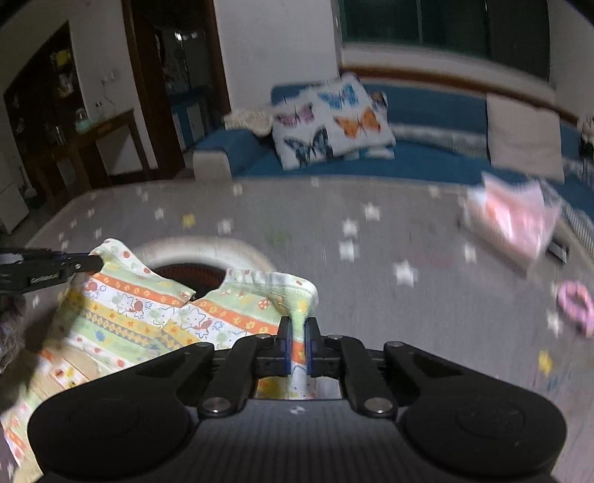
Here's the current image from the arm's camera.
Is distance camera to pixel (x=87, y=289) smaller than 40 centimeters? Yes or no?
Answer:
Yes
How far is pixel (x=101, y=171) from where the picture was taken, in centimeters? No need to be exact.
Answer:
About 229 centimeters
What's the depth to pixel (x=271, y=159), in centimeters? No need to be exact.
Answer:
About 136 centimeters
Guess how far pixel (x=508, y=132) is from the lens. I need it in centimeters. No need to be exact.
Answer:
About 115 centimeters
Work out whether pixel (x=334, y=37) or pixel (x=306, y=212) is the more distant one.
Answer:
Pixel (x=334, y=37)
